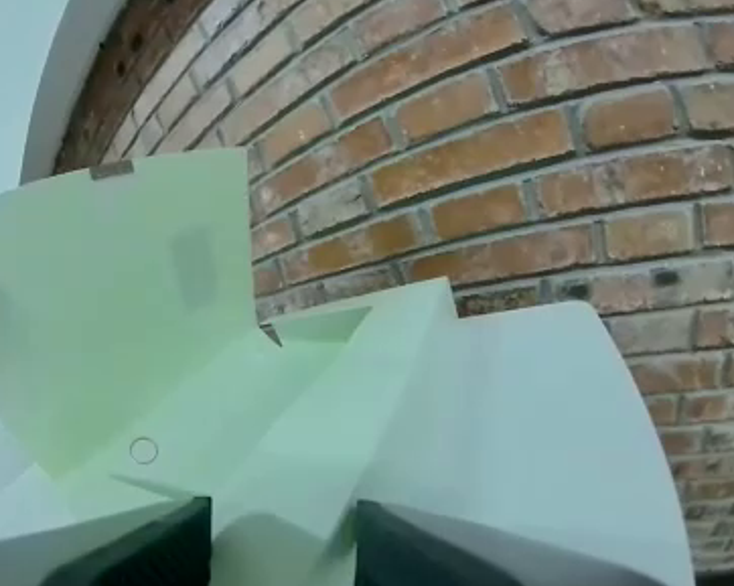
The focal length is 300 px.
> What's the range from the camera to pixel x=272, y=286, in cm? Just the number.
52.7
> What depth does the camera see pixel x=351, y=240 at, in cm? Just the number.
44.1
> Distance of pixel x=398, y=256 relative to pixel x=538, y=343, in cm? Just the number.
21.3
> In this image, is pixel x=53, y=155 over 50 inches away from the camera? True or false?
False.
